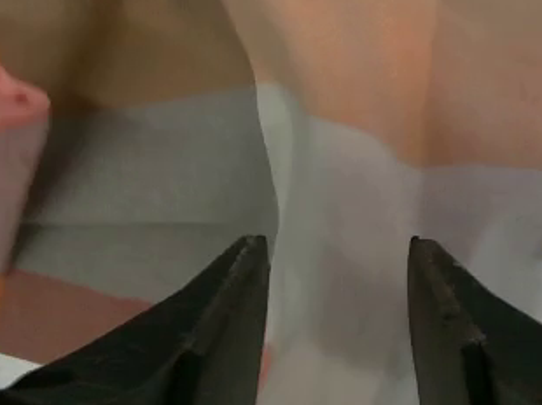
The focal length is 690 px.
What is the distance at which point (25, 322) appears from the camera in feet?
0.923

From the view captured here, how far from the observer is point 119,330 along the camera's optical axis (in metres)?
0.097

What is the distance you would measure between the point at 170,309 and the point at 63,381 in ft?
0.092

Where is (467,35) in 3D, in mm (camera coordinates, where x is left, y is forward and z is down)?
(-71, 240, -60)

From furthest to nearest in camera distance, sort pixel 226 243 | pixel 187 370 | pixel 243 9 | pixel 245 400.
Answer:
pixel 226 243 → pixel 243 9 → pixel 245 400 → pixel 187 370

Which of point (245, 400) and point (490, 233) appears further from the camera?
point (490, 233)

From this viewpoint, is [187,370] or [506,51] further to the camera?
[506,51]

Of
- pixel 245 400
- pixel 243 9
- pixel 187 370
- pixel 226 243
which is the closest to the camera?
pixel 187 370

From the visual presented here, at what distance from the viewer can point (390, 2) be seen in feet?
0.771

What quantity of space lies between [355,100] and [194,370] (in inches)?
6.38

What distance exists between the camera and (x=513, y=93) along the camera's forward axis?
243mm

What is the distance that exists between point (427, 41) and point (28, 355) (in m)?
0.196

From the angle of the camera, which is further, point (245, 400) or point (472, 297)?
point (245, 400)

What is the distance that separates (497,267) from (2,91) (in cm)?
18.4

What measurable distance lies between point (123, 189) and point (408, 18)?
0.120 metres

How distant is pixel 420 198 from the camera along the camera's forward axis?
244 millimetres

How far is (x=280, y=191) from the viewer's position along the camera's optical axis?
25.2 cm

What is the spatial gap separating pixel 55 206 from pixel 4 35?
0.208 feet

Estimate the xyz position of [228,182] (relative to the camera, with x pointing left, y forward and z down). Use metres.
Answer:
(0.015, 0.256, -0.008)

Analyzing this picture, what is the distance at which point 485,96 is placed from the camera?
24.2cm

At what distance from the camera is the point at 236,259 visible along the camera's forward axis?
128 mm

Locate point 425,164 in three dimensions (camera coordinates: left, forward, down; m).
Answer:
(-0.056, 0.244, -0.014)

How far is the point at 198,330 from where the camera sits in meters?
0.094
